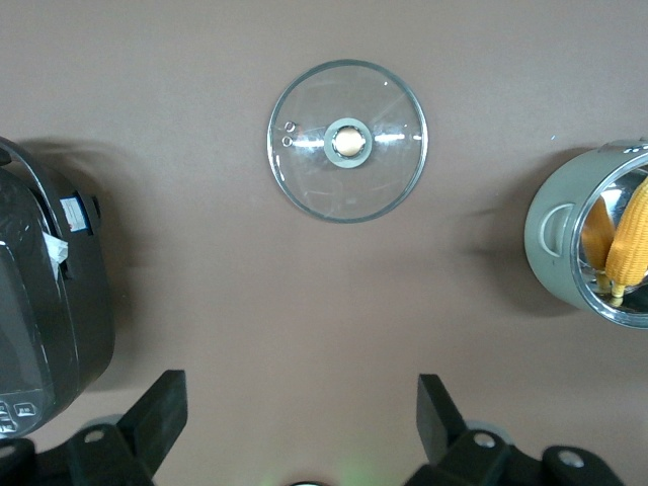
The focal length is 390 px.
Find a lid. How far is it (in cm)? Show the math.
Position in the image: (347, 131)
Endpoints: (347, 60), (347, 222)
Apparent size = 222 − 60 = 162 px
Actual size ≈ 23.9 cm
Depth = focal length × actual size / apparent size = 390 × 23.9 / 162 = 57.5 cm
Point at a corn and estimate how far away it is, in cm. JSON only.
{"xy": [626, 263], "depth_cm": 54.0}
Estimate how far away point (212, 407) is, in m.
0.678
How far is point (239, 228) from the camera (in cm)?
61.8
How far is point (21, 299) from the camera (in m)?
0.444
